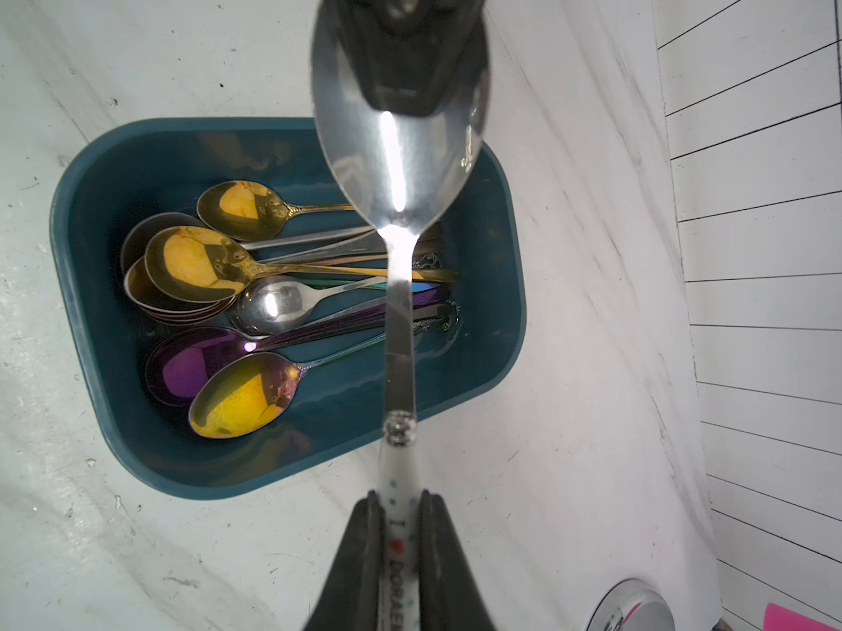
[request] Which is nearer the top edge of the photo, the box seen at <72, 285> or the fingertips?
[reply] The box seen at <72, 285> is nearer the top of the photo than the fingertips.
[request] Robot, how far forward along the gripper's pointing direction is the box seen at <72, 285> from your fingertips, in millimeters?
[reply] About 65 millimeters, forward only.
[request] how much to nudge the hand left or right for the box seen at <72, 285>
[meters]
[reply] Close to 0.129 meters left.
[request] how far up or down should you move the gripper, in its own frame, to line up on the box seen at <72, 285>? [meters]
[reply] The gripper should go 0.036 meters up.
